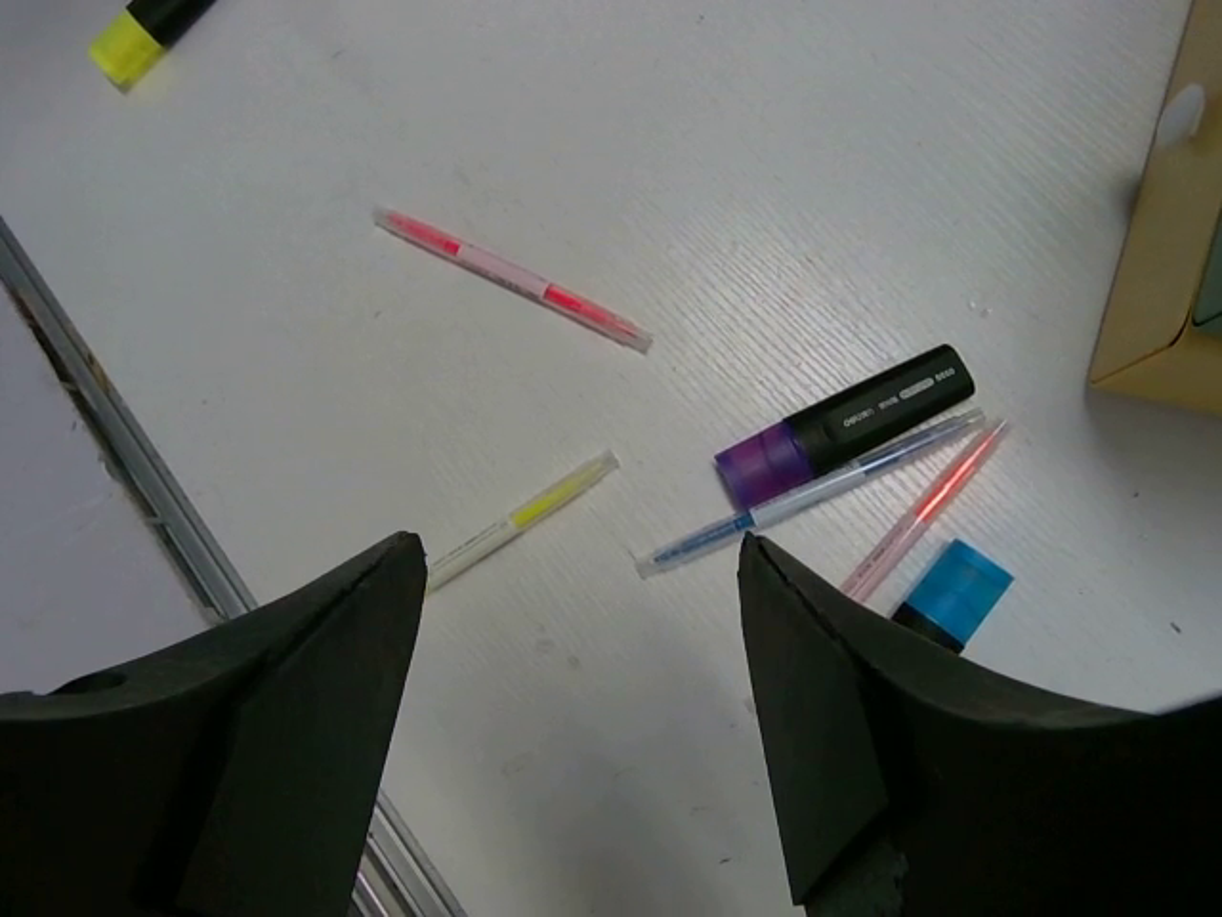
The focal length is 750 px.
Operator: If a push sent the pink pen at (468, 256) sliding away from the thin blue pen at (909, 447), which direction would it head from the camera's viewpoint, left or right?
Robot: left
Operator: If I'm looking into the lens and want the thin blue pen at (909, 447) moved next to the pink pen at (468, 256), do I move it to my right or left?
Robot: right
